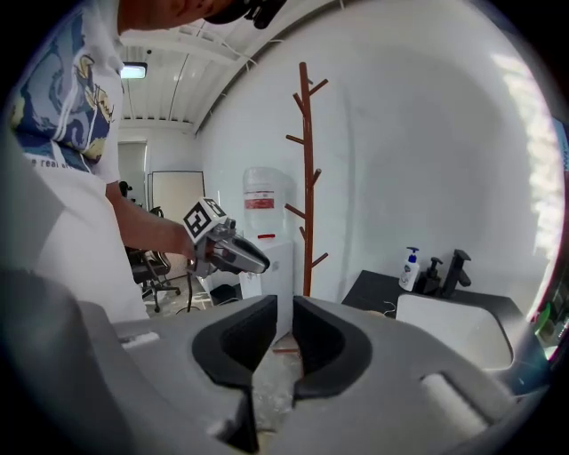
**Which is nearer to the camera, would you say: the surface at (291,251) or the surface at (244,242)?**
the surface at (244,242)

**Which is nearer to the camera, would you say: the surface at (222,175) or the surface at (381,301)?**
the surface at (381,301)

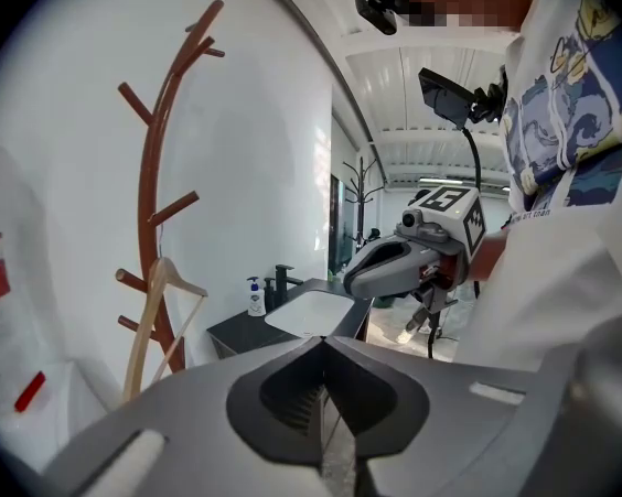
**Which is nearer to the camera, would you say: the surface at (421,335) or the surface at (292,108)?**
the surface at (292,108)

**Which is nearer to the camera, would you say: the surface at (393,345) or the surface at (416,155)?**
the surface at (393,345)

